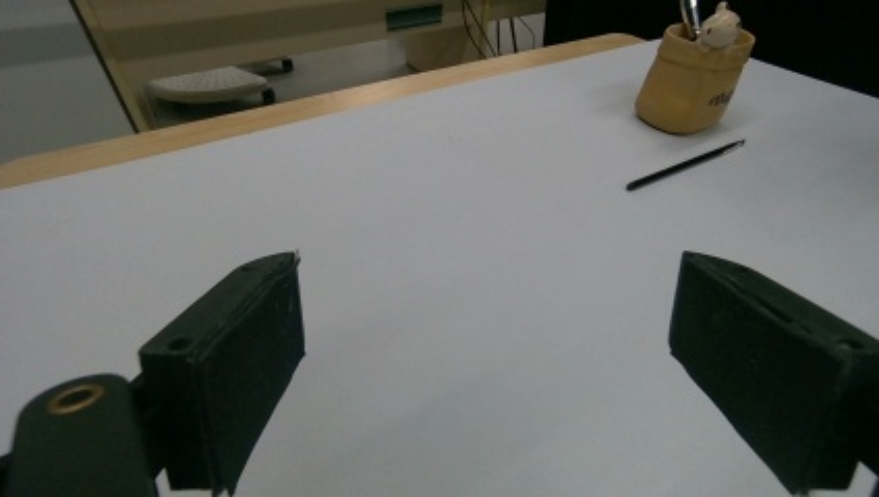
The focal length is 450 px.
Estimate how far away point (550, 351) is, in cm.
23.5
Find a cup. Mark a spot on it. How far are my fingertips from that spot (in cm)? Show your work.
Where the fingertips would meet: at (478, 277), depth ≈ 11.4 cm
Cup: at (691, 79), depth ≈ 38.1 cm
Forward = object depth - fingertip depth = 38.1 - 11.4 = 26.7 cm
Right of the fingertips ≈ 20.4 cm
Down from the fingertips ≈ -15.1 cm
Straight-line distance = √(forward² + right² + down²) = √(26.7² + 20.4² + (-15.1)²) = 36.8 cm
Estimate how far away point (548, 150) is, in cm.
38.8
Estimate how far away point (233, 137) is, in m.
0.432
